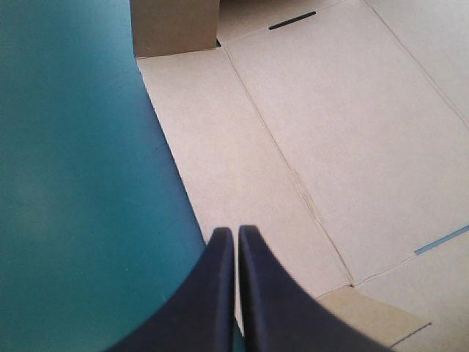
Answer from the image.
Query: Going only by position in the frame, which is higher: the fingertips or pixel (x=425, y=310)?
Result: The fingertips.
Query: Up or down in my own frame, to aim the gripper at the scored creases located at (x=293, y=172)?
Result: Down.
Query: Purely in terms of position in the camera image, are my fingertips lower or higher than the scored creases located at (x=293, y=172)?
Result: Lower.
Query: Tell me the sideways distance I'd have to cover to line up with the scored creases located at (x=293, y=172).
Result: Right: 5.7 centimetres.
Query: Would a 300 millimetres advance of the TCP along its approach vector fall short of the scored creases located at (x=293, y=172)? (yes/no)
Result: No.
